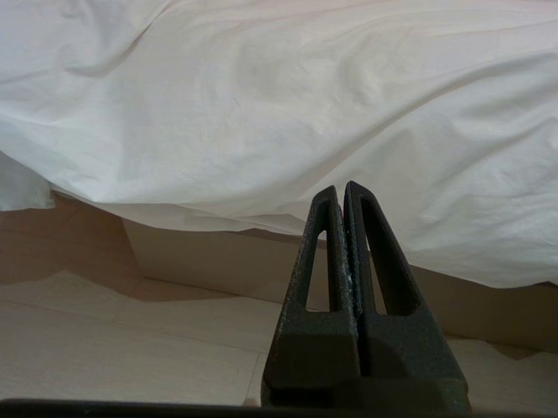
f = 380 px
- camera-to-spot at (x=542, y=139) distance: 42.3 cm
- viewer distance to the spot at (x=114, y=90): 52.7 cm
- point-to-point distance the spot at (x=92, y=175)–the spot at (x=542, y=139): 53.4 cm
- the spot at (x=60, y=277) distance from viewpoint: 97.8 cm
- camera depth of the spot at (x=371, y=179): 46.4 cm
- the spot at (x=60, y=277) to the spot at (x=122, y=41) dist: 67.7 cm
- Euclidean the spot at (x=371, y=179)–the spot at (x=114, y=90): 36.0 cm
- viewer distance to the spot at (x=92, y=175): 47.2 cm
